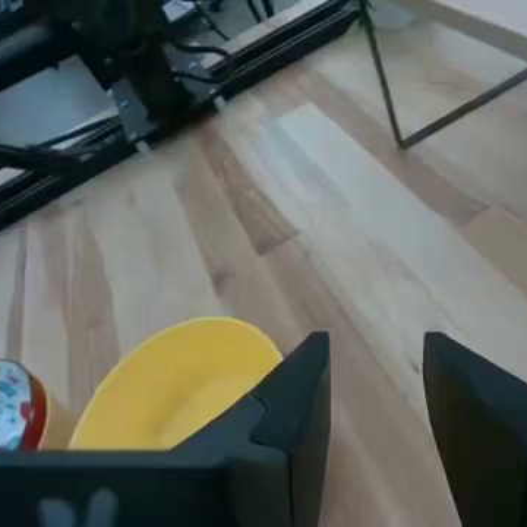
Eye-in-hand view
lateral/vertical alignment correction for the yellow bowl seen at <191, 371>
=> I'd say 4 in left and 4 in down.
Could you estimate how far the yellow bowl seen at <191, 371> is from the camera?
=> It's 11 in away.
